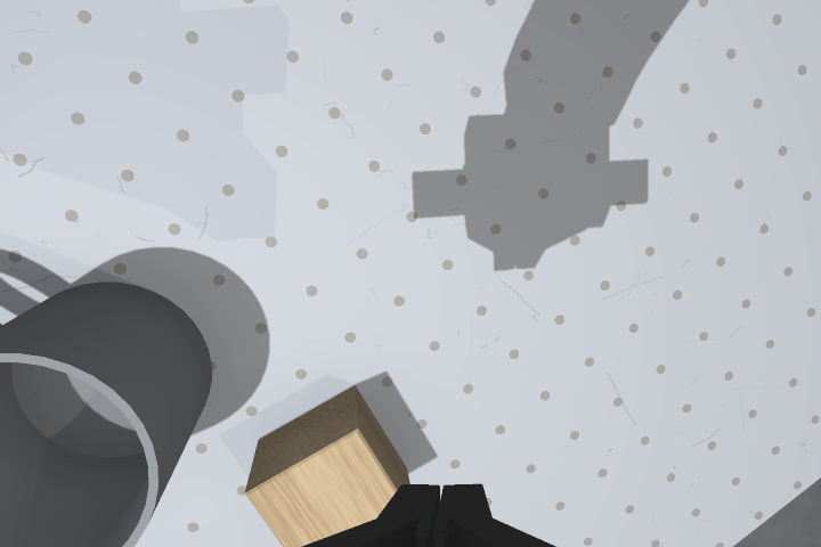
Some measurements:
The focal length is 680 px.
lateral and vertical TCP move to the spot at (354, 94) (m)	left 0.051; up 0.144
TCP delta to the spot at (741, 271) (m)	right 0.150; up 0.063; forward 0.223
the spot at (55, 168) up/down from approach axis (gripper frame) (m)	up 0.106
